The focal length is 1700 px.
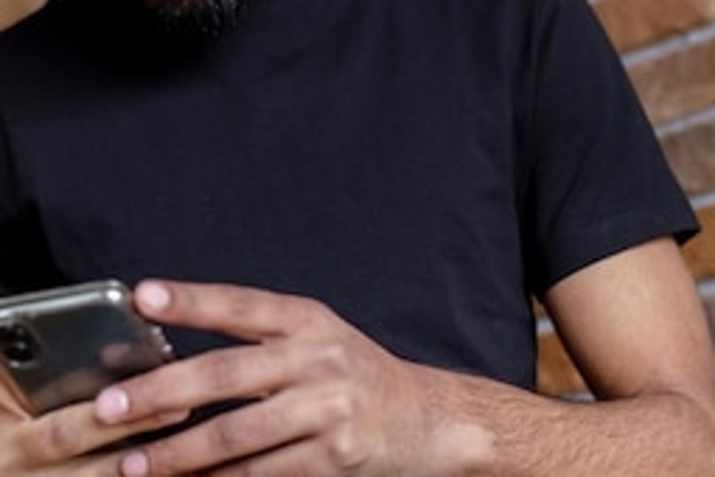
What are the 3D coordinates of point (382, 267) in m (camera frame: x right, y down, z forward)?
(0.01, 0.02, 0.99)

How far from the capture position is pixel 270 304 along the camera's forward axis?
2.70 feet

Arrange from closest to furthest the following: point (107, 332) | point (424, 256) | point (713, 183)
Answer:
point (107, 332)
point (424, 256)
point (713, 183)

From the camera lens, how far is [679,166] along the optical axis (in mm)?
1467

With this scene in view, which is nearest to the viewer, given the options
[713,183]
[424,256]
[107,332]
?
[107,332]

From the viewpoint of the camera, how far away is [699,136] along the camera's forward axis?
57.4 inches

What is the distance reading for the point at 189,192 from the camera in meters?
1.02

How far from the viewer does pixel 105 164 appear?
104cm

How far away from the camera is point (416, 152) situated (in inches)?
39.6

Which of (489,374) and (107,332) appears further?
(489,374)

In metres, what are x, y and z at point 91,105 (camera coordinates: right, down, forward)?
(-0.17, -0.08, 1.07)

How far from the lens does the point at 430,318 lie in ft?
3.22

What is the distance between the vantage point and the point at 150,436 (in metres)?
0.96

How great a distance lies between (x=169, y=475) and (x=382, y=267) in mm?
202

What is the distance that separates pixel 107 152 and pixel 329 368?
0.93 feet

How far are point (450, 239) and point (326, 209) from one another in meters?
0.07

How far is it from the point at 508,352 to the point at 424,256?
0.26ft

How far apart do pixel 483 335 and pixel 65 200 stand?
0.87 ft

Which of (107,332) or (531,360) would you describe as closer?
(107,332)

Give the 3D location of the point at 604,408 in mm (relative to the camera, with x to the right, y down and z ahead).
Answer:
(134, 92, 957)

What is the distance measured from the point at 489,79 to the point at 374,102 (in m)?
0.07

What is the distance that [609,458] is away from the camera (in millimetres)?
935

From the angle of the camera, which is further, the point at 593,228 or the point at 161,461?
the point at 593,228
